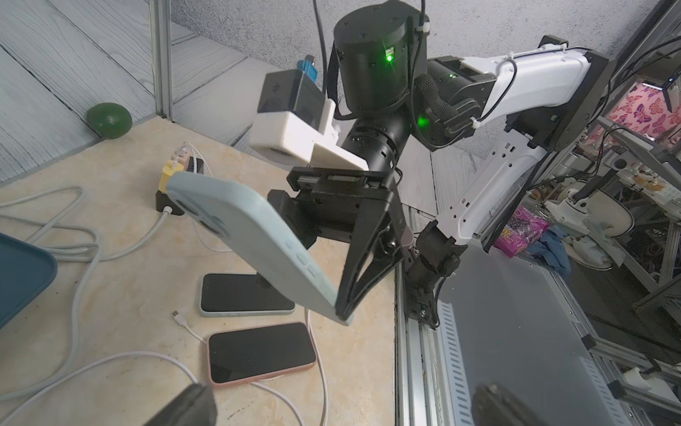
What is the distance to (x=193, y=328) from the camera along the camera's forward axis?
38.4cm

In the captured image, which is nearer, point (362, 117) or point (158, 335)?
point (362, 117)

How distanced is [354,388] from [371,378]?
0.033 meters

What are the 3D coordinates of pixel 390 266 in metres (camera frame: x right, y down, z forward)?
(0.040, 0.041, 0.227)

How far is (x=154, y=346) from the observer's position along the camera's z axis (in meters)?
0.351

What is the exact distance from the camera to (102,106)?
57.3 cm

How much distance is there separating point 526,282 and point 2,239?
1.032m

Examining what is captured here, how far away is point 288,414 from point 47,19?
684 mm

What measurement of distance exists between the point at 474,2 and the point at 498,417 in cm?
74.8

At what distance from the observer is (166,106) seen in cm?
76.0

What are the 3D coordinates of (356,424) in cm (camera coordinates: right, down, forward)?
(2.2, 26.6, 36.8)

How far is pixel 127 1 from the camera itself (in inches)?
23.71

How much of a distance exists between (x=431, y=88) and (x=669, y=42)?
24.85 inches

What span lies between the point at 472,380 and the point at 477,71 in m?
0.458

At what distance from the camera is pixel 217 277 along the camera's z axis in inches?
17.57

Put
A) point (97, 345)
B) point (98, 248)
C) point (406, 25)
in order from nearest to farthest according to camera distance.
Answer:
point (406, 25) < point (97, 345) < point (98, 248)

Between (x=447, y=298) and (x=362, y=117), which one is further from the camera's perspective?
(x=447, y=298)

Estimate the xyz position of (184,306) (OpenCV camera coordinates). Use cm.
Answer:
(-22.5, 12.8, 40.1)

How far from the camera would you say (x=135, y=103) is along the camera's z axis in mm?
688

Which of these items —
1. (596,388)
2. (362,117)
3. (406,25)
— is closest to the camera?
(406,25)

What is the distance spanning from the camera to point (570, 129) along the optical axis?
43.5cm

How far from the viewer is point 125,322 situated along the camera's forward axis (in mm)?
358

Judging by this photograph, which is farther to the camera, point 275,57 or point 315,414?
point 275,57
